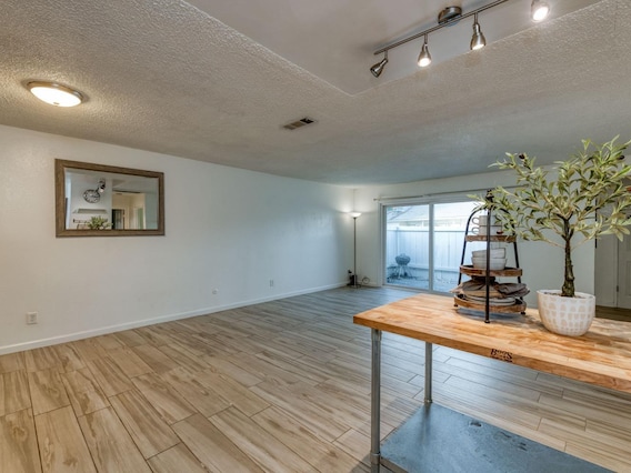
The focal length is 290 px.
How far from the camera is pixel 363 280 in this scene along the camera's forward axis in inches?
276

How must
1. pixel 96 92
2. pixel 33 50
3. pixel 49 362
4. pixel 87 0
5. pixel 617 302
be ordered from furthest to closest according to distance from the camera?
pixel 617 302
pixel 49 362
pixel 96 92
pixel 33 50
pixel 87 0

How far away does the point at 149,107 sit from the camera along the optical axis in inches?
102

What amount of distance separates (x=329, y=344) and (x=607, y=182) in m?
2.77

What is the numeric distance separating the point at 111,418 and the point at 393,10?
299cm

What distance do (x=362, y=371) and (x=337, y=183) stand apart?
450 cm

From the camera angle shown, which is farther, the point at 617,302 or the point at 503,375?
the point at 617,302

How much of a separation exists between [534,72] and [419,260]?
183 inches

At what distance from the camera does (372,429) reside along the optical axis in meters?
1.57

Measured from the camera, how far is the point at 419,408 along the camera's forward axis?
2.09 meters

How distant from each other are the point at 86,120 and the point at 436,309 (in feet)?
11.7

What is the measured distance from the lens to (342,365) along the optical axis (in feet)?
9.16

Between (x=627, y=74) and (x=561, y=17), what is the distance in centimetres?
105

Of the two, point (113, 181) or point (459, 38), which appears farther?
point (113, 181)

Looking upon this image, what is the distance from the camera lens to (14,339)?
10.3ft

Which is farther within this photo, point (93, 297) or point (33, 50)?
point (93, 297)

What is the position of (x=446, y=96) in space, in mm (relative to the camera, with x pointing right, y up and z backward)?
(1045, 1123, -2343)

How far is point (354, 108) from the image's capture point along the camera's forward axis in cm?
258

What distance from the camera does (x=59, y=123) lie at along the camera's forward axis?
303 centimetres

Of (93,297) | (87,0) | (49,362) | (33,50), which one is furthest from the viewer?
(93,297)

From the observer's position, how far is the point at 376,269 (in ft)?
22.4

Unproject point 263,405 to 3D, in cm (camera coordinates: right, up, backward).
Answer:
(-38, -124, -216)

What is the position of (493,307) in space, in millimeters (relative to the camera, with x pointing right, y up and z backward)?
(880, -347, -1443)
